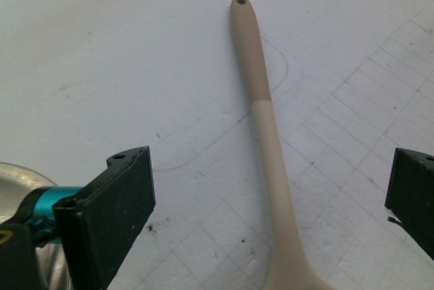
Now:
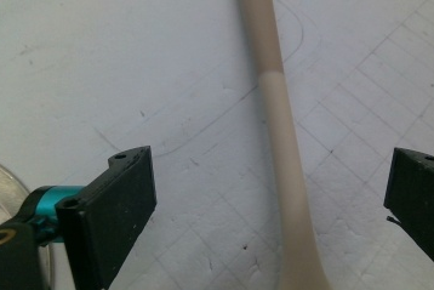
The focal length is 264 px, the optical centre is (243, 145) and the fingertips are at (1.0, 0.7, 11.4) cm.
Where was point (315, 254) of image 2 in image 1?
[300, 245]
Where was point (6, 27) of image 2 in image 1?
[48, 69]
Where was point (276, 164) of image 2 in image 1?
[267, 174]
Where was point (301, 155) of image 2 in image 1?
[287, 166]
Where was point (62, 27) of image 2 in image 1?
[92, 67]
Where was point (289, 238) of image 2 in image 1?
[278, 232]
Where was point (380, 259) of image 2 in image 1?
[353, 248]
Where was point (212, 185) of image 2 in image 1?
[216, 191]
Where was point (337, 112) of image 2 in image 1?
[316, 131]
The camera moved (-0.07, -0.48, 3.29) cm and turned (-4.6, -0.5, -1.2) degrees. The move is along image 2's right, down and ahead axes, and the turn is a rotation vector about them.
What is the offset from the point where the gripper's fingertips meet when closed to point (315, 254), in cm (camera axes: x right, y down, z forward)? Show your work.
Same point in image 1: (300, 245)
Lens distortion: small
With the camera's turn undone = (300, 245) rotated by (4.6, 0.5, 1.2) degrees = (299, 223)
Parallax in y = 223 − 254 = -31 px
Pixels from centre = 223 − 145 = 78 px
Depth = (focal length × move down − pixels from centre × move ahead) ÷ parallax = (264 × (-0.48) − 78 × 3.29) ÷ (-31) = (-126.72 − 256.62) ÷ (-31) = -383.34 ÷ (-31) = 12.4 cm
Right of the camera = (x − centre x) × depth ÷ focal length = (315 − 243) × 12.4 ÷ 264 = 3.4 cm
Down from the camera = (y − centre y) × depth ÷ focal length = (254 − 145) × 12.4 ÷ 264 = 5.1 cm
Offset = (right, down, depth) − fingertips = (3.4, 5.1, 12.4) − (1.0, 0.7, 11.4) = (2.4, 4.4, 1.0) cm
Is that point where the fingertips would close? no
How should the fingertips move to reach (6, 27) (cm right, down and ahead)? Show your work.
Same point in image 1: (48, 69)
Lens distortion: small
With the camera's turn undone = (48, 69) rotated by (4.6, 0.5, 1.2) degrees = (48, 42)
Parallax in x = 48 − 6 = 42 px
Pixels from centre = 48 − 243 = -195 px
Depth = (focal length × move right − pixels from centre × move ahead) ÷ parallax = (264 × (-0.07) − (-195) × 3.29) ÷ 42 = (-18.48 − (-641.55)) ÷ 42 = 623.07 ÷ 42 = 14.8 cm
Right of the camera = (x − centre x) × depth ÷ focal length = (6 − 243) × 14.8 ÷ 264 = -13.3 cm
Down from the camera = (y − centre y) × depth ÷ focal length = (27 − 145) × 14.8 ÷ 264 = -6.6 cm
Offset = (right, down, depth) − fingertips = (-13.3, -6.6, 14.8) − (1.0, 0.7, 11.4) = (-14.3, -7.3, 3.4) cm
Is that point where the fingertips would close? no
